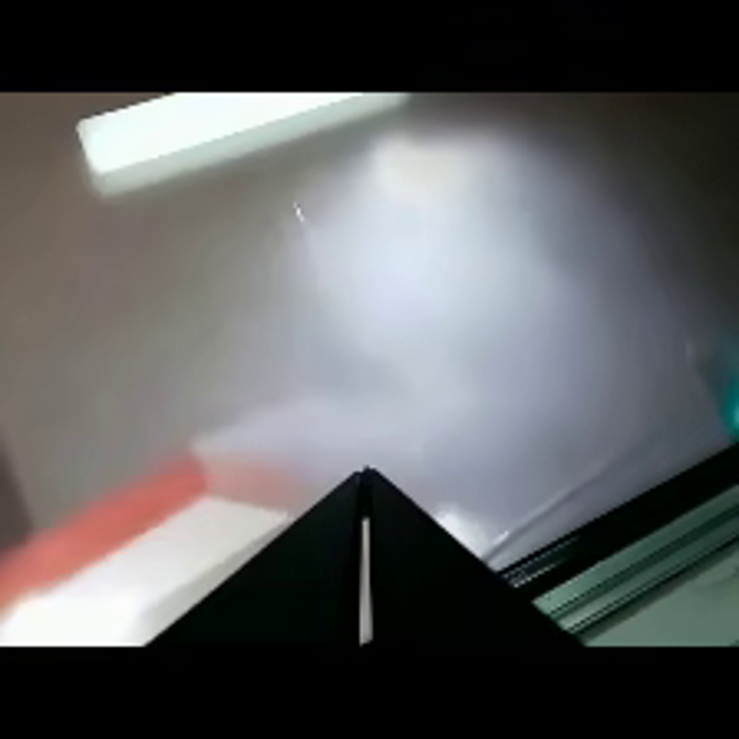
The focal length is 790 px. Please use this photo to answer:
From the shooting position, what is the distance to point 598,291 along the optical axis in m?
0.59

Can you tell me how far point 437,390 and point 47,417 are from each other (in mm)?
256

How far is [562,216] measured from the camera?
0.59 m

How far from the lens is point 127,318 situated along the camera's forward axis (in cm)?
49.8

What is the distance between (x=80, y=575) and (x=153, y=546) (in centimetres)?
4.6

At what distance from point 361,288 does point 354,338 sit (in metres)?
0.03

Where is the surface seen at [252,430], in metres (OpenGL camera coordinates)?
(-0.060, -0.032, -0.518)

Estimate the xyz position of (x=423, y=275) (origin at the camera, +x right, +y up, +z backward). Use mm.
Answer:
(55, 75, -554)

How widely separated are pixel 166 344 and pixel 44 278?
0.08 m

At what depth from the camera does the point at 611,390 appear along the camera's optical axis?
592 millimetres

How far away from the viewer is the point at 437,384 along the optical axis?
1.817ft

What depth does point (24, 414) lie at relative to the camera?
0.48 metres

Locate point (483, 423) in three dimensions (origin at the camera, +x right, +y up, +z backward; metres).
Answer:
(0.098, -0.030, -0.562)

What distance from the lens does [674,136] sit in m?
0.61

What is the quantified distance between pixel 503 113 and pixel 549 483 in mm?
270

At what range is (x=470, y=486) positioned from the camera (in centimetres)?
55.7

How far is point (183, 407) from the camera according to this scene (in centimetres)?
50.6

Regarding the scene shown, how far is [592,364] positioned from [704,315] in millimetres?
107
